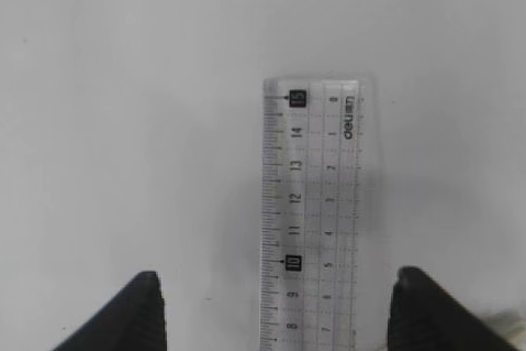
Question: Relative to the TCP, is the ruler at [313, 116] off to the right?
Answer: Yes

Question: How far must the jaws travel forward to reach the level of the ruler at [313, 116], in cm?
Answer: About 5.2 centimetres

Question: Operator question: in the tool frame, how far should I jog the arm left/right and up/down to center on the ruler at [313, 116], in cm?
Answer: 1.3 centimetres right, then 2.2 centimetres up

